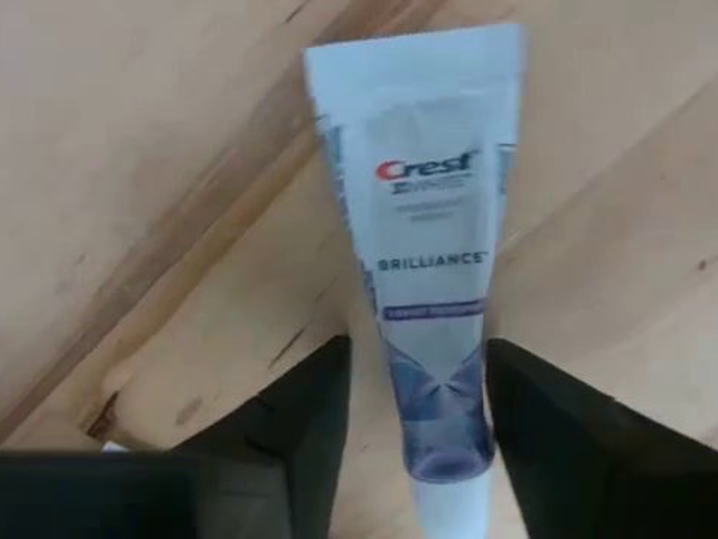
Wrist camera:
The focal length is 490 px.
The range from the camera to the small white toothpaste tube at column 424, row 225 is 3.4 inches.
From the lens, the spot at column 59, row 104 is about 3.8 inches away.
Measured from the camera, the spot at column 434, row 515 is 4.2 inches away.
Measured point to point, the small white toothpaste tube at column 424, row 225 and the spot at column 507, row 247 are 1.4 inches apart.
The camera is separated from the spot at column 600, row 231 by 4.5 inches.
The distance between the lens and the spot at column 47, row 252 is 4.3 inches.
